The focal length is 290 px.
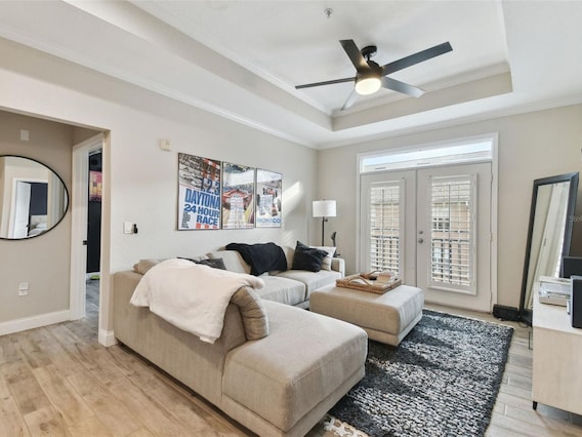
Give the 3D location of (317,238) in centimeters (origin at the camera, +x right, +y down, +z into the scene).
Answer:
(50, 39, 563)

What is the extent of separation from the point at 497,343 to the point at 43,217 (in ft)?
16.6

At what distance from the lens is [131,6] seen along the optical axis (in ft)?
7.18

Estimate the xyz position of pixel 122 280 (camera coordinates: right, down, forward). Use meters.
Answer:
(-1.56, 0.57, 2.57)

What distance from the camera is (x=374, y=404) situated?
1.92 metres

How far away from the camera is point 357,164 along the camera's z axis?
5.12 metres

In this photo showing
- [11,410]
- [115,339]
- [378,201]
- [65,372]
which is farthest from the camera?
[378,201]

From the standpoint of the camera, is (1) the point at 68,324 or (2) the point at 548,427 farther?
(1) the point at 68,324

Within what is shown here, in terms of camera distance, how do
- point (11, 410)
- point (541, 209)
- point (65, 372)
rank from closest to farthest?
point (11, 410)
point (65, 372)
point (541, 209)

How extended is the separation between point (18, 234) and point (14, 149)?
0.92 meters

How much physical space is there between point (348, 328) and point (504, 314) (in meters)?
2.90

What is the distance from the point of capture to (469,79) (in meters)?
3.52

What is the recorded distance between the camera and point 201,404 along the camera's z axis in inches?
74.1

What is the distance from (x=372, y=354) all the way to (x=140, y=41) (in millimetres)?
3318

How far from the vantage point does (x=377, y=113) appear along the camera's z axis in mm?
4234

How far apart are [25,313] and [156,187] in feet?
6.61

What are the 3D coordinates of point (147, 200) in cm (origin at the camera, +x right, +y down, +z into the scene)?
(-154, -19, 298)

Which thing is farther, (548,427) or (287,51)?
(287,51)

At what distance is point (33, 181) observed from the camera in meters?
3.09

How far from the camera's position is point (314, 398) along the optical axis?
5.09 feet

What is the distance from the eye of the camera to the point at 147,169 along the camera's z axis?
2970mm

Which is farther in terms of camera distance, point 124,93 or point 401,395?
point 124,93

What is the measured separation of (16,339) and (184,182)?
7.55 feet
